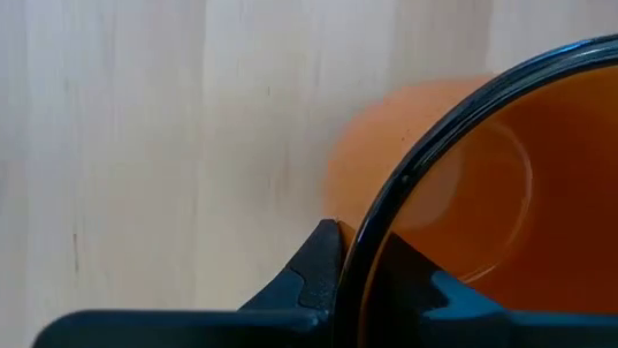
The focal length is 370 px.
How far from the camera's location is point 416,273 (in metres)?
0.07

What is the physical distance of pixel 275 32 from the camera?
192mm

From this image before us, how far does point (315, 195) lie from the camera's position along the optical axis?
199 millimetres

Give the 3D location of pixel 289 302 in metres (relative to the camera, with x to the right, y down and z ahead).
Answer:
(-0.003, 0.021, 0.060)

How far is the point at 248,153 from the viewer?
199mm

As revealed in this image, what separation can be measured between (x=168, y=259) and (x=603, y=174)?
0.652 ft

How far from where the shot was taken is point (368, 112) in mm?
194

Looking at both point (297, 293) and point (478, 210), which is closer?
point (297, 293)

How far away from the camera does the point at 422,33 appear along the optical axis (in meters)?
0.19

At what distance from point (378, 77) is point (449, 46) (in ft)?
0.13

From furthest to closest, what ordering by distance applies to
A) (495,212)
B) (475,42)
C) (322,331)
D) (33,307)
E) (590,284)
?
(33,307)
(475,42)
(495,212)
(590,284)
(322,331)

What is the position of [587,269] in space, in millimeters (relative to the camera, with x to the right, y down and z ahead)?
(93, 32, 122)

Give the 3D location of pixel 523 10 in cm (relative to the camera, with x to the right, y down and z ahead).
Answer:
(11.0, -8.4, 18.7)

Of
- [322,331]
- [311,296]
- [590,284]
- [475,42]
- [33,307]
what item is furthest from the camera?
[33,307]

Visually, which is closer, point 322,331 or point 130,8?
point 322,331

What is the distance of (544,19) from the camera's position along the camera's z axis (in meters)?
0.19

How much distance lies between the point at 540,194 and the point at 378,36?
0.350 ft

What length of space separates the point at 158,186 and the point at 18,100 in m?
0.09

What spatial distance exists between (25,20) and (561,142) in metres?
0.26

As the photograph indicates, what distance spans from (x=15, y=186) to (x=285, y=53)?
0.17 meters

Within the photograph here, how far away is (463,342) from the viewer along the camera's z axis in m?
0.04

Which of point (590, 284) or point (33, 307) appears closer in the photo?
point (590, 284)

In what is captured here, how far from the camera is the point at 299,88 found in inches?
7.66
